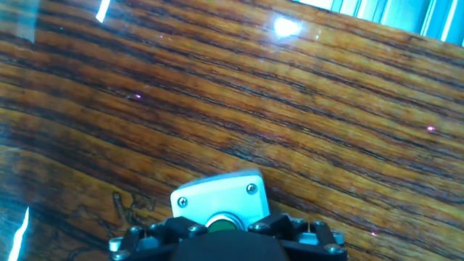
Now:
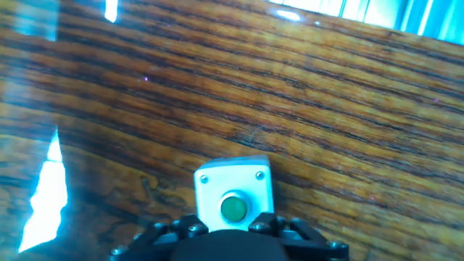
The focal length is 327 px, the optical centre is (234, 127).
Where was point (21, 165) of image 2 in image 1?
out of view
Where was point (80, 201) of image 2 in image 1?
[36, 220]
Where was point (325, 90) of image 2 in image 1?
[337, 97]
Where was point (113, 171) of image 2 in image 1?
[80, 184]
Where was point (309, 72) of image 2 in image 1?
[319, 77]
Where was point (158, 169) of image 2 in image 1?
[135, 183]
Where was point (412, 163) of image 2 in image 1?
[437, 187]
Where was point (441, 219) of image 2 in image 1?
out of view
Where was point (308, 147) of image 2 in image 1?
[316, 163]
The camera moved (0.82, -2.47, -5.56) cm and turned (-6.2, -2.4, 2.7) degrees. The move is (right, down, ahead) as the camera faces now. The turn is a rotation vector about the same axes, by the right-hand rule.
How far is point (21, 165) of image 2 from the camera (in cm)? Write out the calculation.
Match in image 1: out of view, so can't triangulate
Depth ~ 39.5 cm
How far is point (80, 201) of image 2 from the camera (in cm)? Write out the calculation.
Match in image 1: (36, 220)
Lens distortion: small
With the camera's turn undone = (36, 220) rotated by (6.2, 2.4, -2.7) degrees = (62, 189)
Parallax in x = 62 - 80 = -18 px
Pixels from centre = 62 - 234 = -172 px
Depth = (focal length * move right - pixels from centre * move ahead) / parallax = (327 * 0.82 - (-172) * (-5.56)) / (-18) = (268.14 - 956.32) / (-18) = -688.18 / (-18) = 38.2 cm
